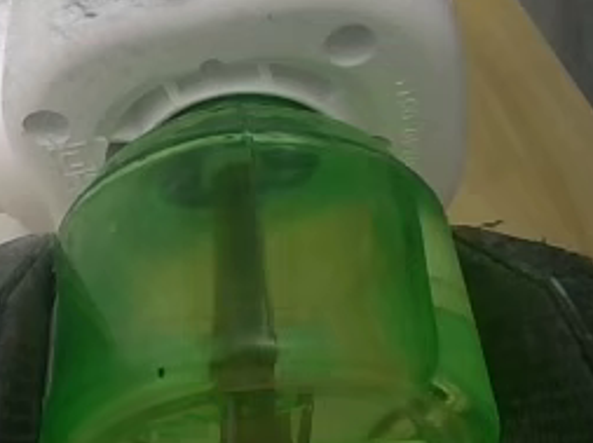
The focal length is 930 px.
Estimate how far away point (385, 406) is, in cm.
7.5
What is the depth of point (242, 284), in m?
0.07
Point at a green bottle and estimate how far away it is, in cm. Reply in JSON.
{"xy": [270, 376], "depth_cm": 7.1}
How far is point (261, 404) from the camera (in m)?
0.07
